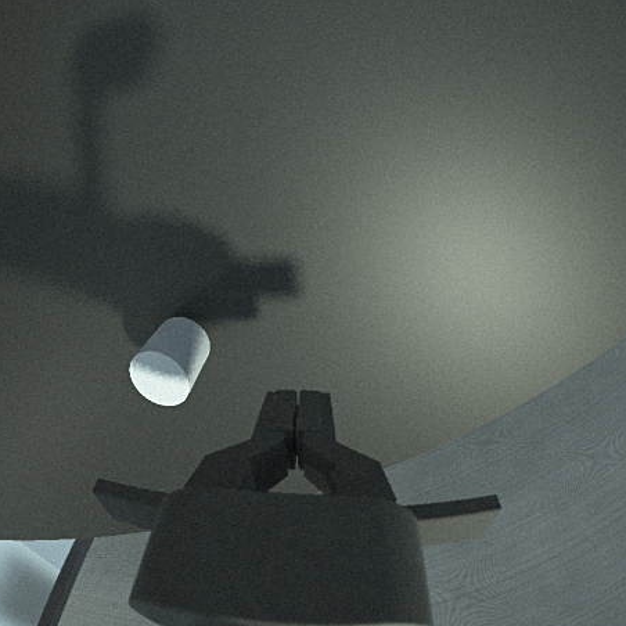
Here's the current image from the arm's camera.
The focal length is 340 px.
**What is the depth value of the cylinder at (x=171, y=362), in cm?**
15.7 centimetres.

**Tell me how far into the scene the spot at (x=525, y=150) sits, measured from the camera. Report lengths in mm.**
144 millimetres.

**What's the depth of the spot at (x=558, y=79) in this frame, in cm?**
12.3 centimetres.

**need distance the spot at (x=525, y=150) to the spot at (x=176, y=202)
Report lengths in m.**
0.186 metres.

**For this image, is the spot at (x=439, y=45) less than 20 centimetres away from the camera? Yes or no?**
Yes.

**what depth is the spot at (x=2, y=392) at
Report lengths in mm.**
230 millimetres.

